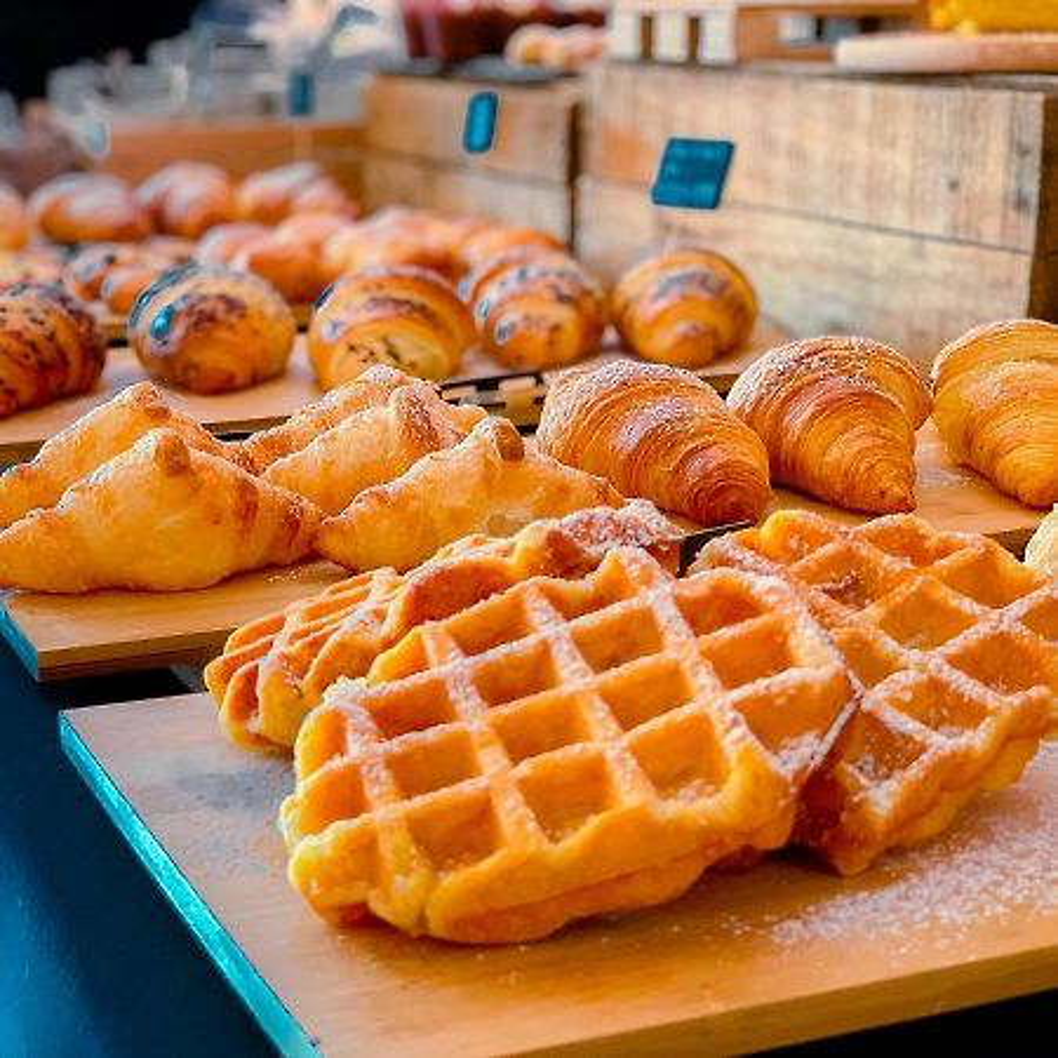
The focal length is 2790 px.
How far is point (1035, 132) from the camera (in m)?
1.21
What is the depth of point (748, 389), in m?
1.12
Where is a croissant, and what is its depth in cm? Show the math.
Position in the image: (459, 501)
Opposite edges: (316, 541), (600, 478)
Apparent span = sqrt((600 - 316)^2 + (541 - 478)^2) = 291 px
Physical span: about 10.6 cm
Depth = focal length * physical span / apparent span = 2790 * 10.6 / 291 = 101.6 cm
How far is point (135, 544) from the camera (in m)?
1.01
